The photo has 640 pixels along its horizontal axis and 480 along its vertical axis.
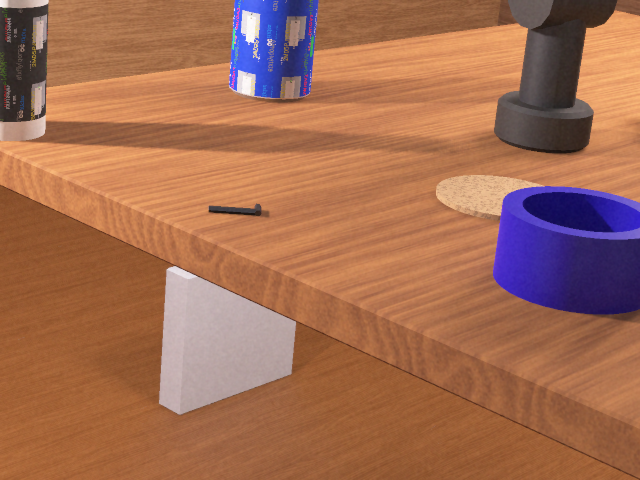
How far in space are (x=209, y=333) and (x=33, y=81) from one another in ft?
4.799

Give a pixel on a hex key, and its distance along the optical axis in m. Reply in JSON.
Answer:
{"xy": [236, 210], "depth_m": 0.964}

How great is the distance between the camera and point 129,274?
10.275 ft

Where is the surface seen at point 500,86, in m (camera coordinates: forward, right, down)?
(1.403, 0.178, -0.151)

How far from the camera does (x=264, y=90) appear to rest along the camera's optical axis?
1.255 metres

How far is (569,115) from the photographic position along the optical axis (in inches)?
46.28

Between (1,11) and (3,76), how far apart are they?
0.049 meters

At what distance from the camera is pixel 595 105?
4.470ft

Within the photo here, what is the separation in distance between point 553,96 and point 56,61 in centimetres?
263.7

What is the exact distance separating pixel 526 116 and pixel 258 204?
303 mm

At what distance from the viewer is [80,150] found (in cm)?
107.3

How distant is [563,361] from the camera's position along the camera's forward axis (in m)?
0.781

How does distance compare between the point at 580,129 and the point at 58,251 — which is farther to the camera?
the point at 58,251

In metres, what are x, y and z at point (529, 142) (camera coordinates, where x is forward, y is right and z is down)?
(1.182, 0.174, -0.081)

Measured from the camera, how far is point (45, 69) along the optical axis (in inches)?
42.79

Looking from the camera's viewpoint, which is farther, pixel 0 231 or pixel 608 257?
pixel 0 231

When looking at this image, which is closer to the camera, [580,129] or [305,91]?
[580,129]

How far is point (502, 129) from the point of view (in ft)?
3.931
